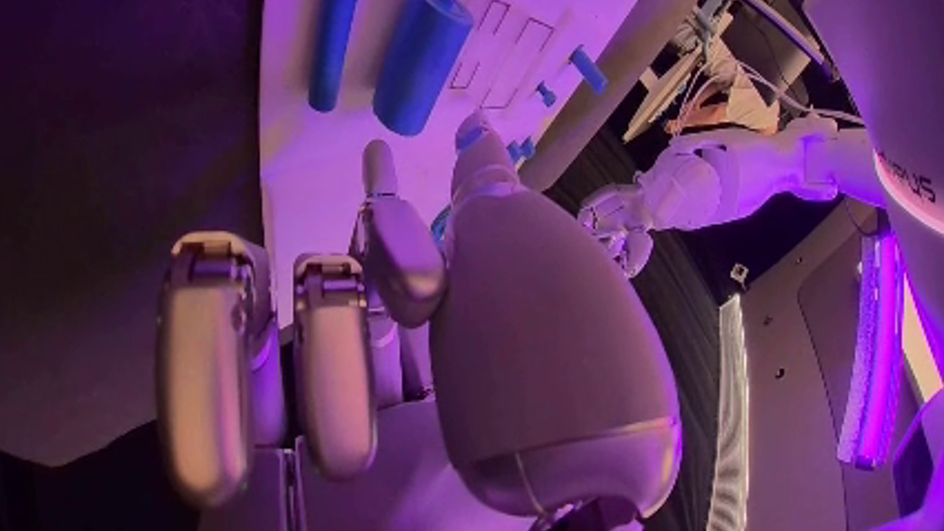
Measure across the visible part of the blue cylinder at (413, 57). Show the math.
Real size: about 3.0 cm
Endpoints: (389, 46), (448, 73)
Apparent size = sqrt((448 - 389)^2 + (73 - 46)^2) = 65 px
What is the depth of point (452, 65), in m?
0.134
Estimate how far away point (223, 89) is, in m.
0.104
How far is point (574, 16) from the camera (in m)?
0.227
